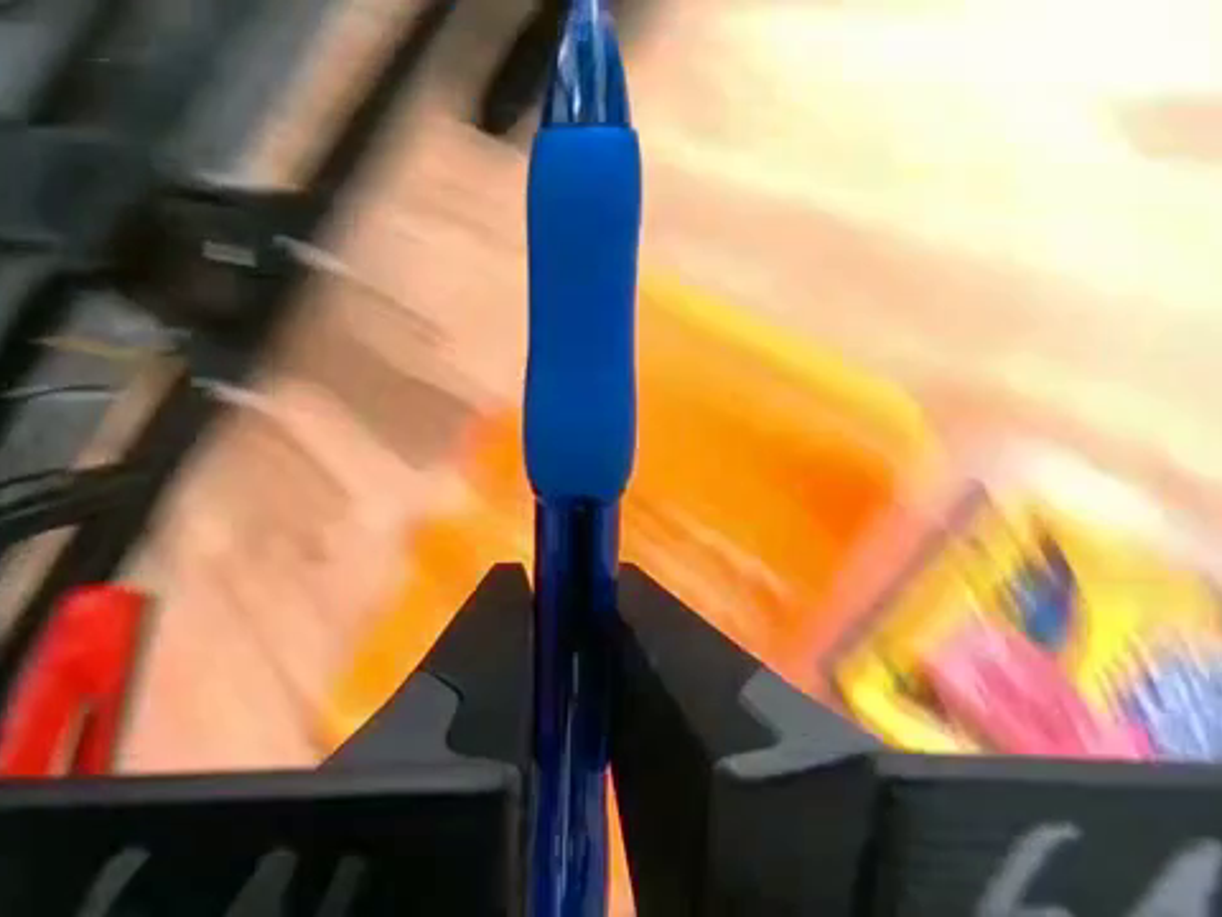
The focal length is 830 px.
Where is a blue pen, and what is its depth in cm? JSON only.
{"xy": [581, 304], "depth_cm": 8.4}
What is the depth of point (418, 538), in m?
0.394
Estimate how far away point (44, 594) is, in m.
0.588
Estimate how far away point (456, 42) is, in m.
0.540
